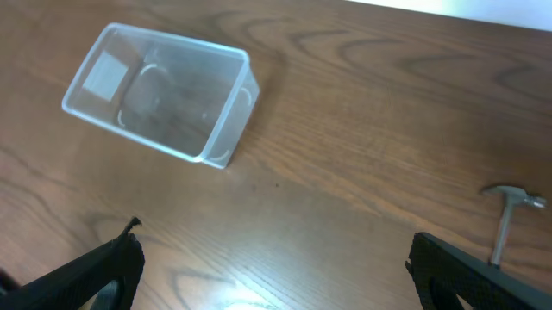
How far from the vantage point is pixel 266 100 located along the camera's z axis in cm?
50.2

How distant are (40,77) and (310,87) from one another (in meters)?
0.67

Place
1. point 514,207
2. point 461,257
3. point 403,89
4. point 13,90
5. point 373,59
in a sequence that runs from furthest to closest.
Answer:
1. point 13,90
2. point 373,59
3. point 403,89
4. point 514,207
5. point 461,257

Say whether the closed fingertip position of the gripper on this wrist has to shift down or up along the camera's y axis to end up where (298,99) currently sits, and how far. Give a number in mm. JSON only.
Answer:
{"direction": "up", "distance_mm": 129}

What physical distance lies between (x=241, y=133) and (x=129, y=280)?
40.0 cm

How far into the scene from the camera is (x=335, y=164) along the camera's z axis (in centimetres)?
43.6

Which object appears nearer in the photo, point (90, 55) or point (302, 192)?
point (302, 192)

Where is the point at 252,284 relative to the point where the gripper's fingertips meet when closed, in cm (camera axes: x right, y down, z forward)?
(-3.1, 16.2, 32.4)

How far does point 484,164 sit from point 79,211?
27.28 inches

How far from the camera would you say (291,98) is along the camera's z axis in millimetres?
489

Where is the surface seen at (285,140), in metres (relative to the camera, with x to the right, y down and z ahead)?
(0.019, -0.022, 0.470)

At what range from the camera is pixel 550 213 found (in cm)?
34.9

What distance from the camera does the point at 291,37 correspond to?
52.6 centimetres

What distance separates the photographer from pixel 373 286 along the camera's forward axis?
0.38 meters

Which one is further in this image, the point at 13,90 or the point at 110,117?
the point at 13,90

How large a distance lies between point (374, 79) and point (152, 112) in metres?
0.42

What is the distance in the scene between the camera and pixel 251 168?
18.56 inches

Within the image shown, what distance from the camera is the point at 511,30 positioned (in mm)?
425

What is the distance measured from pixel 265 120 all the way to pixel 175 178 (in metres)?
0.19

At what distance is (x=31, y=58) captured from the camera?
2.351ft

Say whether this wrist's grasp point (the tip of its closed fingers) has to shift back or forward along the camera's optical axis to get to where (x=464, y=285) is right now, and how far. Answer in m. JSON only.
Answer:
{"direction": "back", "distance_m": 0.028}

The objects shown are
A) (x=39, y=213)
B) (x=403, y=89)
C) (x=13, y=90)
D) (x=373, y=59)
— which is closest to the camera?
(x=403, y=89)

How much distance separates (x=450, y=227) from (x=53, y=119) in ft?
2.63

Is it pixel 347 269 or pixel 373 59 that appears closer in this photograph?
pixel 347 269

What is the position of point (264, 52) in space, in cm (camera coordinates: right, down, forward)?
(-1.7, -19.4, 53.2)

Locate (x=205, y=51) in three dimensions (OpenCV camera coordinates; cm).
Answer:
(-10.8, -16.3, 44.4)

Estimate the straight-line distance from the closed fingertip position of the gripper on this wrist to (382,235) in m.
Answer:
0.34
